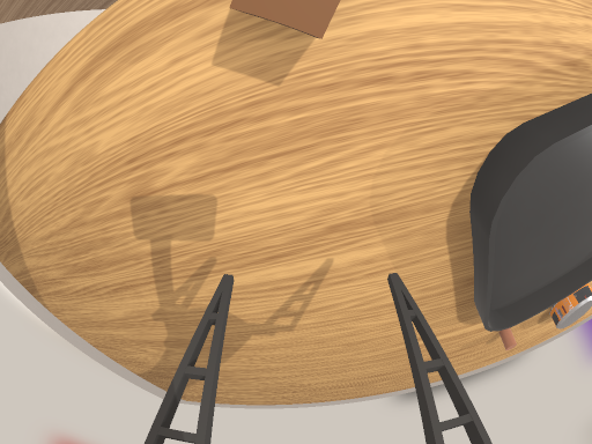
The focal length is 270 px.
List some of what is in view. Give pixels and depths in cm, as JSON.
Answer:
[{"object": "cylinder", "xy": [508, 339], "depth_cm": 28.7}, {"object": "tray", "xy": [533, 216], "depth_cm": 16.8}, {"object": "can", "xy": [571, 308], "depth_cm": 23.8}]

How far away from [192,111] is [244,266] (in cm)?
12.1

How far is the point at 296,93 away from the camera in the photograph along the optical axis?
0.126 metres

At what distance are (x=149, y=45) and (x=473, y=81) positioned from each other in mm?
172

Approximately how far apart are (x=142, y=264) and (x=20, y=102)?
17.1 centimetres

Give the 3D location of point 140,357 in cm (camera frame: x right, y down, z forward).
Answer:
(-26.1, 22.8, 36.9)

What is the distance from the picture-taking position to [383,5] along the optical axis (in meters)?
0.095

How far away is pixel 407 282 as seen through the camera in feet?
0.721

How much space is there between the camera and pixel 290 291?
22.7 centimetres

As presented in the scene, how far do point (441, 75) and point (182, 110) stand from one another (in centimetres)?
13.8

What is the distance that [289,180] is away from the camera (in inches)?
6.24

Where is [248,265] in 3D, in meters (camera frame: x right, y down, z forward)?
(-0.037, 0.033, 0.206)

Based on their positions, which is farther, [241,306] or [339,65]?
[241,306]

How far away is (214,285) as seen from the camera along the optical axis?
22.3 cm

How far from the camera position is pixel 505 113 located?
0.402ft

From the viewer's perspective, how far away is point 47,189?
0.159m

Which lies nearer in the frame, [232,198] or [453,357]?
[232,198]

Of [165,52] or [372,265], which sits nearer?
[165,52]
